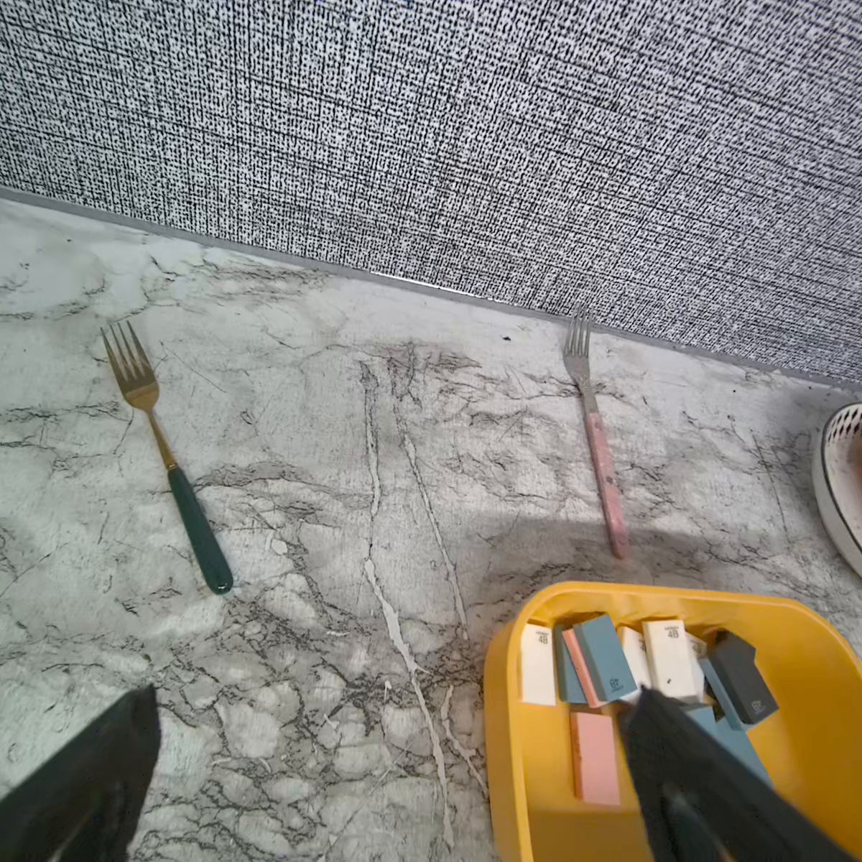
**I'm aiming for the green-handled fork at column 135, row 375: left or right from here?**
left

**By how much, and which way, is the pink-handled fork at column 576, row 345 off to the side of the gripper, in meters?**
0.177 right

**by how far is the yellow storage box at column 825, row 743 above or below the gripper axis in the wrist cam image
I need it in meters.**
0.211 down

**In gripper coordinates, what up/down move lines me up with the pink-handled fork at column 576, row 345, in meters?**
0.041 down

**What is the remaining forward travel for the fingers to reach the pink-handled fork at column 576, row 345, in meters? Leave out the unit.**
0.367

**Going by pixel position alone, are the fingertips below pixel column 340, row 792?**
no

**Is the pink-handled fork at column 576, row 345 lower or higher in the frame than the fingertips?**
higher

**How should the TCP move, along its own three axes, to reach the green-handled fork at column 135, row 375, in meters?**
0.173 left, then 0.027 down, then 0.257 forward

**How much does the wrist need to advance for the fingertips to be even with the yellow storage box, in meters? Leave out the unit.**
0.127

